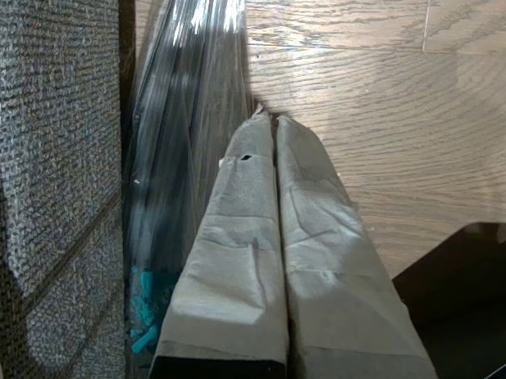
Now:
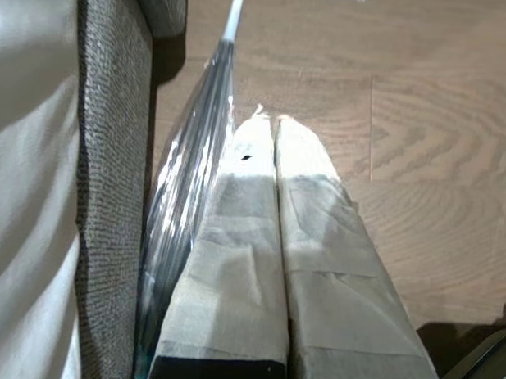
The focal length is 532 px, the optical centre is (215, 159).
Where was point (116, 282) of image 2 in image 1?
[82, 257]
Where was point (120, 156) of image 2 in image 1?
[65, 94]
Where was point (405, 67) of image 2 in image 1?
out of view
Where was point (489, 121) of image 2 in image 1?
out of view
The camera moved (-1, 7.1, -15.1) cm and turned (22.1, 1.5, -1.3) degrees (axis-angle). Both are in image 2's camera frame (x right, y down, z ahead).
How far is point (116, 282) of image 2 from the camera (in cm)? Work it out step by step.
Match in image 1: (82, 257)
Lens distortion: small
Without the rotation = (82, 257) rotated by (-22.1, -1.5, 1.3) degrees = (38, 496)
Parallax in y = 496 - 282 = 214 px
Pixels from centre = 496 - 159 = 337 px
Depth = (focal length · move down - pixels from centre · move ahead) / parallax = (532 · 7.1 - 337 · (-15.1)) / 214 = (3777.2 - (-5088.7)) / 214 = 8865.9 / 214 = 41.4 cm
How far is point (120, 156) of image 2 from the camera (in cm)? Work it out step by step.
Match in image 1: (65, 94)
Lens distortion: small
Without the rotation = (65, 94) rotated by (-22.1, -1.5, 1.3) degrees = (45, 299)
Parallax in y = 299 - 156 = 143 px
Pixels from centre = 299 - 159 = 140 px
Depth = (focal length · move down - pixels from centre · move ahead) / parallax = (532 · 7.1 - 140 · (-15.1)) / 143 = (3777.2 - (-2114)) / 143 = 5891.2 / 143 = 41.2 cm
